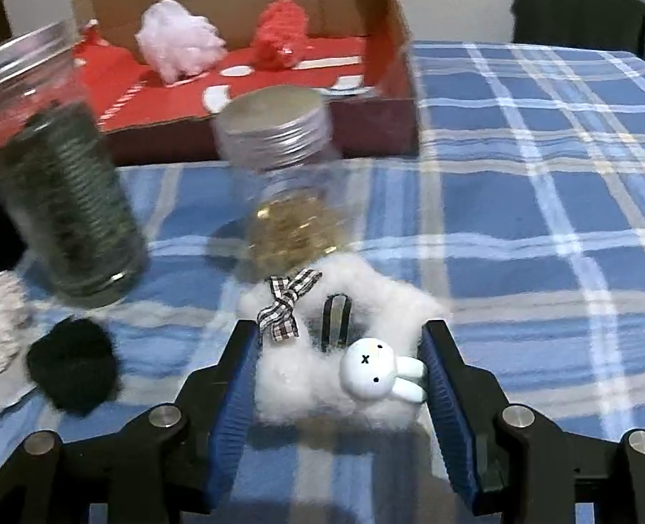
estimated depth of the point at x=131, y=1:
41.1cm
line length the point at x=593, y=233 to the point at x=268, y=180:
15.5cm
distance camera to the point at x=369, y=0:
40.0cm
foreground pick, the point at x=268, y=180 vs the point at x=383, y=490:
the point at x=383, y=490
